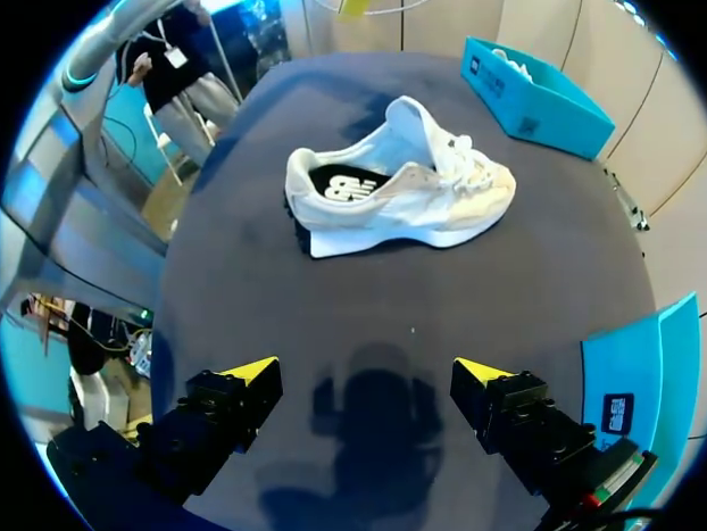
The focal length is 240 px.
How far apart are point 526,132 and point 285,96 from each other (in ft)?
1.90

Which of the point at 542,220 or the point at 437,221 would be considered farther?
the point at 542,220

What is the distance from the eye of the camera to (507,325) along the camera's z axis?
9.11 inches

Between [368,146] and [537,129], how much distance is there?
394mm

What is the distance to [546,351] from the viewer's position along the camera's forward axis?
21.0 cm

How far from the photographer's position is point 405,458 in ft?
0.62

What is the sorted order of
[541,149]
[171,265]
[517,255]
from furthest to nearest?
[541,149], [171,265], [517,255]

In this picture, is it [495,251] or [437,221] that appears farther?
[495,251]

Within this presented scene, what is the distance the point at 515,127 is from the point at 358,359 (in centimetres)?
50.4

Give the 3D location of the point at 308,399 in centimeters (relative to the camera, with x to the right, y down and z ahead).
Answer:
(-5.0, 14.4, 22.7)

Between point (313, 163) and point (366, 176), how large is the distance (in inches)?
2.50

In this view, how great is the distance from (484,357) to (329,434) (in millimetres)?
191

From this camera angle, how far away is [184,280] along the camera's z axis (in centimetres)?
30.4

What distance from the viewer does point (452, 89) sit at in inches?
17.72

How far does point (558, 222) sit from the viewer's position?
0.905 feet

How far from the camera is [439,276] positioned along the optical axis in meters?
0.27

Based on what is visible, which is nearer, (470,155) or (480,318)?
(470,155)

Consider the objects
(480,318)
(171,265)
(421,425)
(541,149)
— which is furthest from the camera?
(541,149)

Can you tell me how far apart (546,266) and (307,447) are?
0.38m

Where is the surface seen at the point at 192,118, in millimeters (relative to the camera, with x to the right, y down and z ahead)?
(-749, -680, 761)

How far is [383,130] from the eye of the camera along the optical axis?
8.79 inches

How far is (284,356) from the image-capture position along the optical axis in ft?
0.81

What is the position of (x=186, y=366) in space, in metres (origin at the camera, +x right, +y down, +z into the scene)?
(-0.234, 0.136, 0.251)
